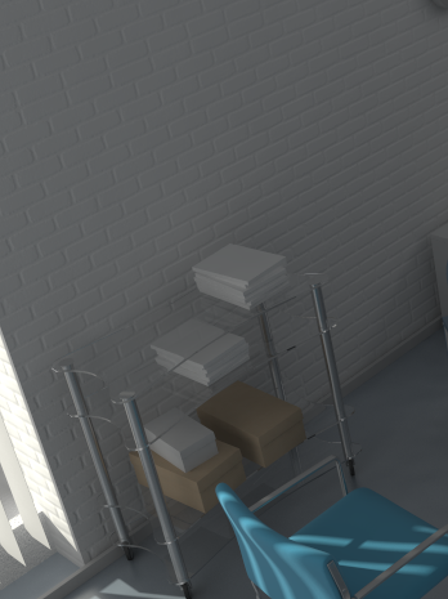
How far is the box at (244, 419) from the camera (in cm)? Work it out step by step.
Edge pixels: (217, 393), (295, 447)
Actual size ≈ 33.9 cm
Apparent size = √((295 − 217)² + (447 − 393)²) = 95 px
Focal length ≈ 1140 px
Depth = focal length × actual size ÷ apparent size = 1140 × 33.9 ÷ 95 = 406.8 cm
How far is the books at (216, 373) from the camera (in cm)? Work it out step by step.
Edge pixels: (173, 370), (244, 362)
Actual size ≈ 24.6 cm
Apparent size = √((244 − 173)² + (370 − 362)²) = 71 px
Depth = focal length × actual size ÷ apparent size = 1140 × 24.6 ÷ 71 = 395.0 cm
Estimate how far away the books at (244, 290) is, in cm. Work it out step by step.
Edge pixels: (194, 277), (286, 277)
Actual size ≈ 31.6 cm
Apparent size = 286 − 194 = 92 px
Depth = focal length × actual size ÷ apparent size = 1140 × 31.6 ÷ 92 = 391.6 cm
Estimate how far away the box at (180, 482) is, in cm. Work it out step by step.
Edge pixels: (140, 485), (245, 473)
Actual size ≈ 36.3 cm
Apparent size = √((245 − 140)² + (485 − 473)²) = 106 px
Depth = focal length × actual size ÷ apparent size = 1140 × 36.3 ÷ 106 = 390.4 cm
